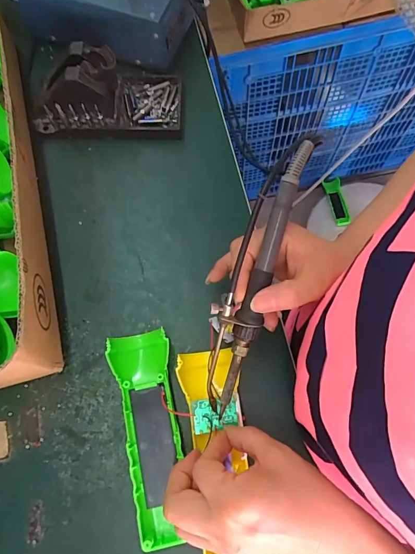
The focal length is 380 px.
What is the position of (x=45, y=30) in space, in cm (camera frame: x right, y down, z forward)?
(-18.7, -28.5, 44.1)

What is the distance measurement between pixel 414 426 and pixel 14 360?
9.42 inches

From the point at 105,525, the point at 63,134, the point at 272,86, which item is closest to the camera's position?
the point at 105,525

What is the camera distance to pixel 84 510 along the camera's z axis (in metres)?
0.306

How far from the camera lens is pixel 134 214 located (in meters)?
0.393

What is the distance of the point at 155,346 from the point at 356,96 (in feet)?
2.614

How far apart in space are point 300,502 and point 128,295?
8.74 inches

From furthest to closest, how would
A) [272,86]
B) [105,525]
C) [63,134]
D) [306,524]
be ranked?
[272,86] > [63,134] > [105,525] > [306,524]

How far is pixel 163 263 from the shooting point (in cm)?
37.2

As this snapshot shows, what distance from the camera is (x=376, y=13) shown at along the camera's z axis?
675 millimetres

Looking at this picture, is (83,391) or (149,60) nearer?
(83,391)

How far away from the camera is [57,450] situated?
1.050 feet

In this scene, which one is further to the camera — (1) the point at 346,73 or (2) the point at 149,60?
(1) the point at 346,73

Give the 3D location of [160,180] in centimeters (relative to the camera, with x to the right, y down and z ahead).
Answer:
(-5.1, -10.2, 40.6)

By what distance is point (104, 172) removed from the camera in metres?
0.408

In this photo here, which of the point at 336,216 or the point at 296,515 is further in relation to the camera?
the point at 336,216

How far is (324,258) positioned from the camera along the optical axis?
277mm

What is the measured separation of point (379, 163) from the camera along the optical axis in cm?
116.3

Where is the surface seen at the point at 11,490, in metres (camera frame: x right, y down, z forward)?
(-0.160, 0.174, 0.311)

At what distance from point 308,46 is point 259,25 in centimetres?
11.8

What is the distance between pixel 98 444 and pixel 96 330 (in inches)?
3.84

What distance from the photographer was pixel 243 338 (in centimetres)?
27.6

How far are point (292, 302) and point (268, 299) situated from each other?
0.65 inches
